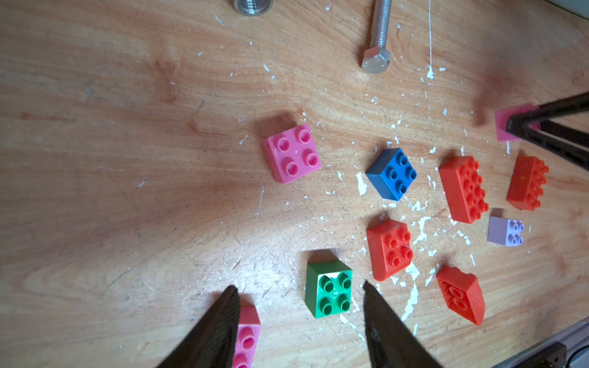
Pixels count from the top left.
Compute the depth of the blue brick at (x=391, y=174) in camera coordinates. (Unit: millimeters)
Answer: 179 mm
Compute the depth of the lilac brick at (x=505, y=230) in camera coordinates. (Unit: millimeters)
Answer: 259 mm
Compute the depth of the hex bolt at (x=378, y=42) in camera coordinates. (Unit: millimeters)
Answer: 173 mm
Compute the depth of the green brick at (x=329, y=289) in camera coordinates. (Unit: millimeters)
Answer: 155 mm
